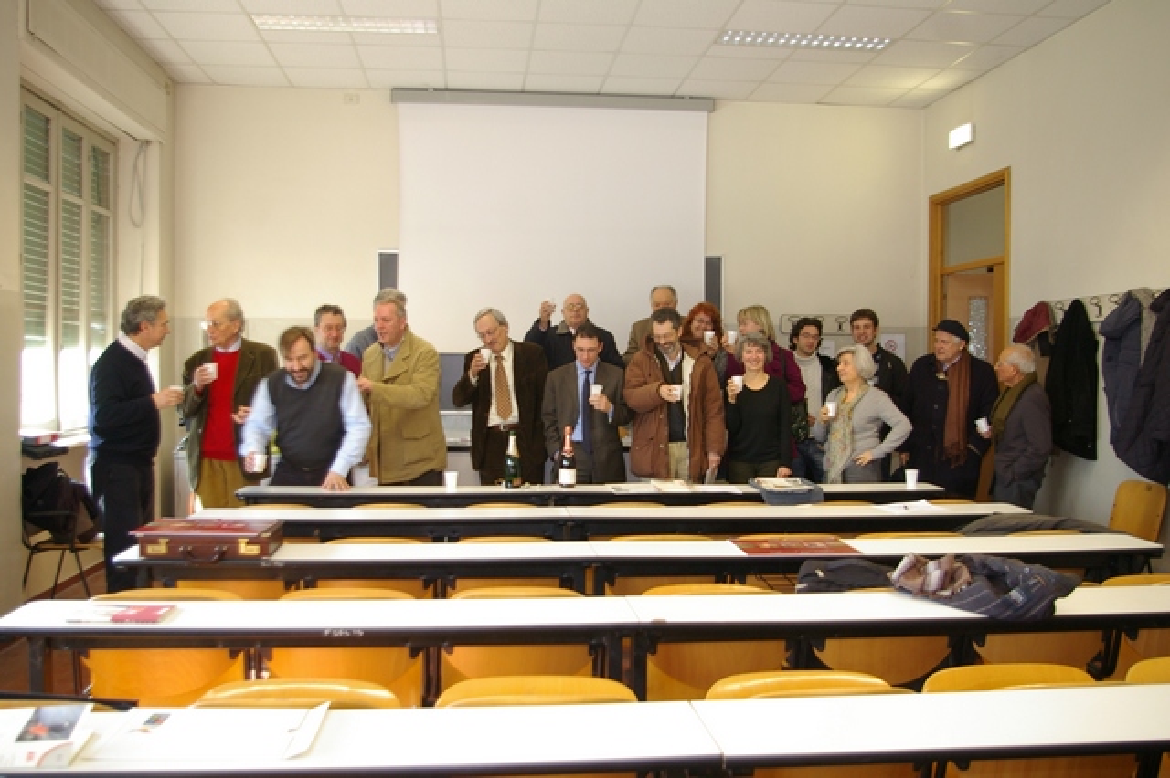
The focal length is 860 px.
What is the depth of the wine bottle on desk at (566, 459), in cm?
437.1
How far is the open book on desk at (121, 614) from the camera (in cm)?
227.9
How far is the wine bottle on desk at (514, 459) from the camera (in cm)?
453.9
